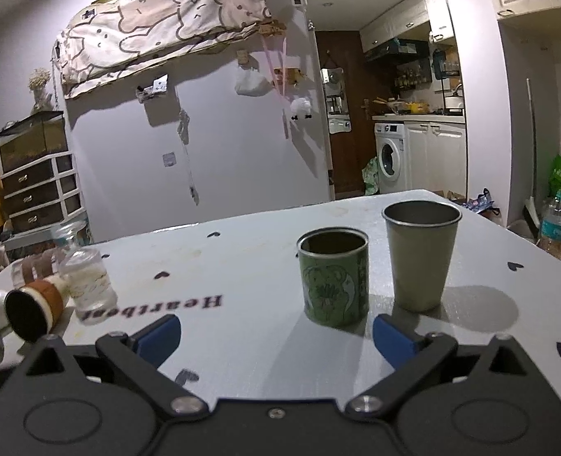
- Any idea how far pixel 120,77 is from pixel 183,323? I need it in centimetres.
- Looks like 114.5 cm.
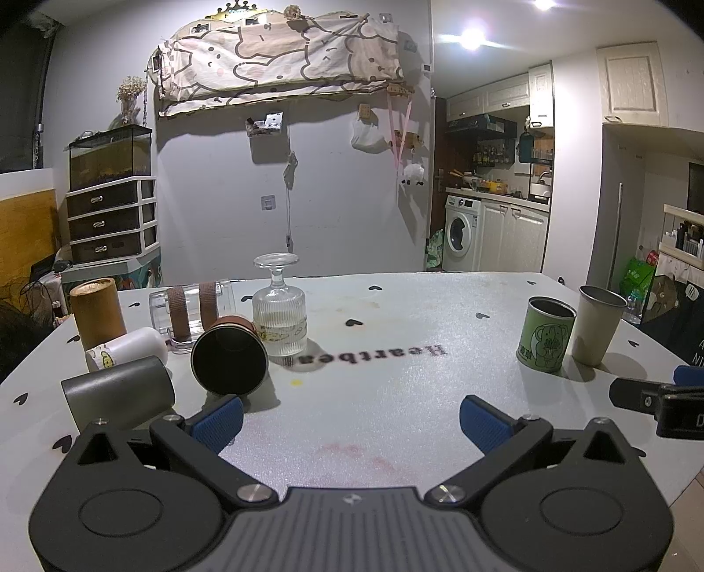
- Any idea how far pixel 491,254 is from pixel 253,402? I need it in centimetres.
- Looks like 261.9 cm.
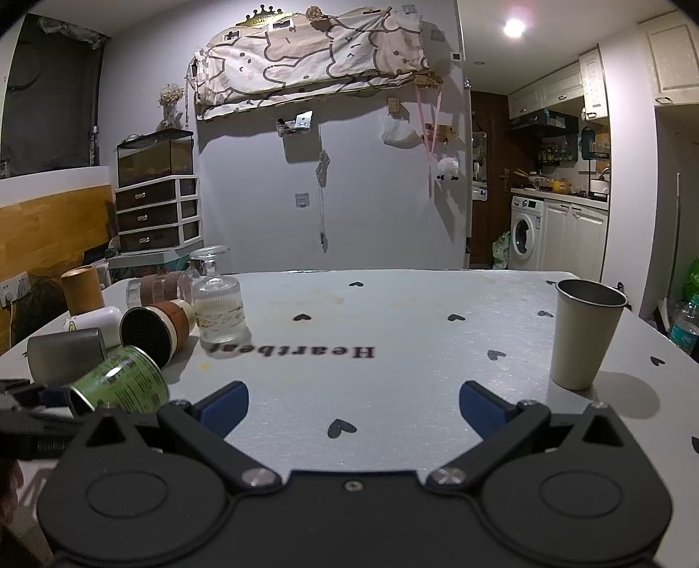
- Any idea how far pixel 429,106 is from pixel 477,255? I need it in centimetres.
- Looks like 243.3 cm.
